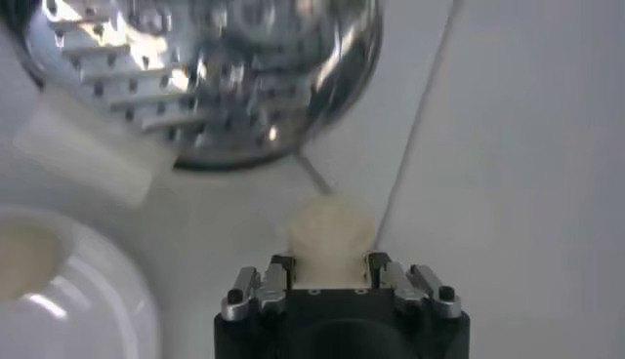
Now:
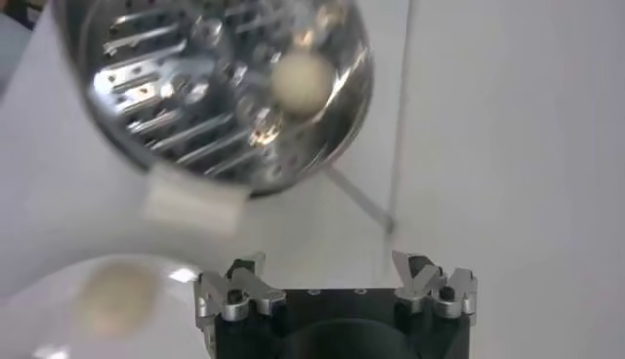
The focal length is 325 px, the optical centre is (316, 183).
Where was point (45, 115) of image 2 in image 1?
out of view
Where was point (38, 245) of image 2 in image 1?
out of view
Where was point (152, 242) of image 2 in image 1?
[79, 204]
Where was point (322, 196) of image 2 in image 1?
[300, 198]
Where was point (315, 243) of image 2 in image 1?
[279, 250]
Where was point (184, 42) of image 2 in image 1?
out of view
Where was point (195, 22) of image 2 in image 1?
out of view
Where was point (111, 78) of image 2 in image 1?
out of view
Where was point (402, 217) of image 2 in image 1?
[390, 243]
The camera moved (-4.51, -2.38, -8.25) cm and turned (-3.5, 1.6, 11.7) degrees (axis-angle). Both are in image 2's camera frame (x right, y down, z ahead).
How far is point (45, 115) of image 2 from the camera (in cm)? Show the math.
In image 1: out of view, so can't triangulate
Estimated depth ≈ 41.3 cm
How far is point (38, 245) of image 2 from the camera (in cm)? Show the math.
In image 1: out of view, so can't triangulate
Estimated depth ≈ 38.2 cm
